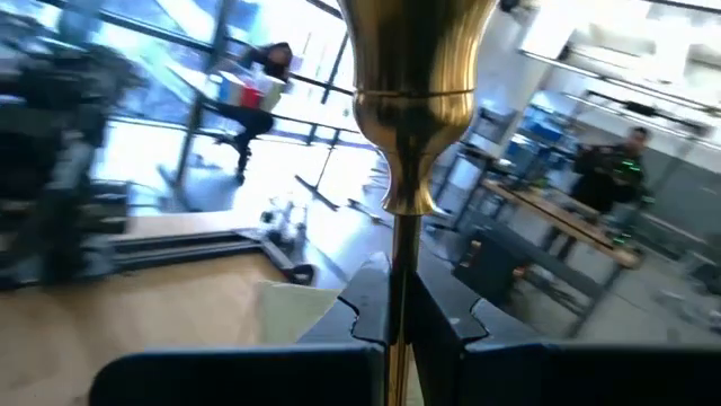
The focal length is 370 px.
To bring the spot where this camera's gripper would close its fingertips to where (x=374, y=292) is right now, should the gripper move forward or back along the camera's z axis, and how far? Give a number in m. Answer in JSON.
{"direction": "back", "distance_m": 0.032}

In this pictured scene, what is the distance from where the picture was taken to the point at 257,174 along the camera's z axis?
11.658 ft

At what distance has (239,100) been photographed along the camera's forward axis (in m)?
2.349

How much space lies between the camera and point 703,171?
347.3cm

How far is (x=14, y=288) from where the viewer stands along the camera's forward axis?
0.540 metres

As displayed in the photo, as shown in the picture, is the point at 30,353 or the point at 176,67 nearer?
the point at 30,353

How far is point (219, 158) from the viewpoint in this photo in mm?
3436

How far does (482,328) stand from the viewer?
63 mm

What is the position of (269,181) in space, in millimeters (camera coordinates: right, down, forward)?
(-941, -217, 3528)

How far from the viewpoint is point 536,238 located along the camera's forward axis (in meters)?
3.146

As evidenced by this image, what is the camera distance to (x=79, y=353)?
494mm

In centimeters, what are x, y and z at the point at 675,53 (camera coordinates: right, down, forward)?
(306.0, -148.9, 359.5)

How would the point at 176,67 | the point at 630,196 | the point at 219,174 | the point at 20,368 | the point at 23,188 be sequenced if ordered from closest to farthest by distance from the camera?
the point at 23,188 → the point at 20,368 → the point at 176,67 → the point at 219,174 → the point at 630,196

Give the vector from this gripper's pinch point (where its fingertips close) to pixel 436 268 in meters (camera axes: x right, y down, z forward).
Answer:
(0.007, -0.002, -0.018)

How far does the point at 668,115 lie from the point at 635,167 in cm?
71.9

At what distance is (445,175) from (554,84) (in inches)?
63.42

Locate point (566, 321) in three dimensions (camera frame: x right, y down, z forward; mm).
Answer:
(1660, 990, 3030)

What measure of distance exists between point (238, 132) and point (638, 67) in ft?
13.427

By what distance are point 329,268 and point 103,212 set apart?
2135 millimetres

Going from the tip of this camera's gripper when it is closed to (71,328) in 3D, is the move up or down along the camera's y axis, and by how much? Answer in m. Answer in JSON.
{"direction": "down", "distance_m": 0.162}

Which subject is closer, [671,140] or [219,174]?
[219,174]

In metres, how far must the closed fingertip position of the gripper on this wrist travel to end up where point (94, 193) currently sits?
0.381

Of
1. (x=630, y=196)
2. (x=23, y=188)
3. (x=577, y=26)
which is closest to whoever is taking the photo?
(x=23, y=188)

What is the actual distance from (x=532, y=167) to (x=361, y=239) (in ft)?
6.345

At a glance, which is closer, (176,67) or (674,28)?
(176,67)

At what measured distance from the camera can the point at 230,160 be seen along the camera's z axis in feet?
11.452

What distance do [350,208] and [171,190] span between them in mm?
1656
